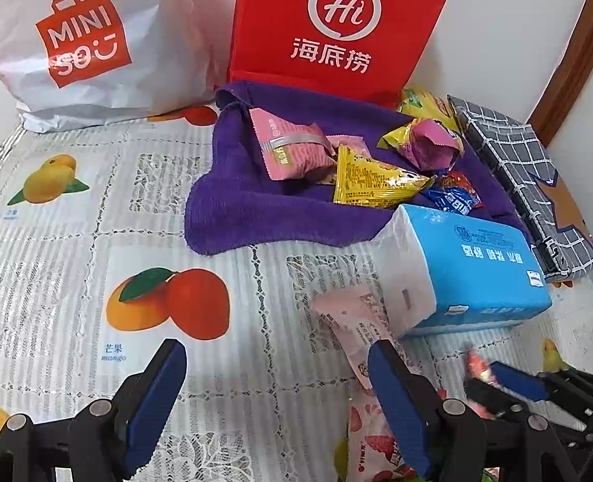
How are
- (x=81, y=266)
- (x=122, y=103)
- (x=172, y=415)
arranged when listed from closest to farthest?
(x=172, y=415)
(x=81, y=266)
(x=122, y=103)

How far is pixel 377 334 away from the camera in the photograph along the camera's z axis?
0.194 metres

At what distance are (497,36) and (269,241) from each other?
0.596 meters

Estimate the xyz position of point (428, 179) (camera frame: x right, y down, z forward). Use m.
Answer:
(0.110, -0.052, 0.243)

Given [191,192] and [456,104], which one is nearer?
[191,192]

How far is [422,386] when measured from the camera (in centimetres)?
8.1

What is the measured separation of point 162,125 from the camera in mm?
305

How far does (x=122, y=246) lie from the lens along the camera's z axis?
206mm

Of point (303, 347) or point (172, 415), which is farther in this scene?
point (303, 347)

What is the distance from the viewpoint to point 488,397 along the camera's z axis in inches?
6.65

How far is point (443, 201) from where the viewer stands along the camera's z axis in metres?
0.319

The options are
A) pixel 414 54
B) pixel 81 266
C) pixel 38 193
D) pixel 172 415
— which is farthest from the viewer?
pixel 414 54

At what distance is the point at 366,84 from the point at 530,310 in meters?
0.317

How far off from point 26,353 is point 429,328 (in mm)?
276

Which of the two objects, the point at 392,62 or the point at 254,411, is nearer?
the point at 254,411

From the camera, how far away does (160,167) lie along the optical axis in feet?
0.874

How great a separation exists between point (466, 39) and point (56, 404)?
71.3 centimetres

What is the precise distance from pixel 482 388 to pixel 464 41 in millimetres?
557

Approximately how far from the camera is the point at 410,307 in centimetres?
20.2

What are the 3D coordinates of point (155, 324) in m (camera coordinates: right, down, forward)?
(-0.088, 0.052, 0.178)

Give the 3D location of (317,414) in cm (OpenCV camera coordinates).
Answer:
(1.4, 10.4, 16.9)

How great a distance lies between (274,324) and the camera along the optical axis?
20.1 cm

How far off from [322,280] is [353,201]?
0.250ft
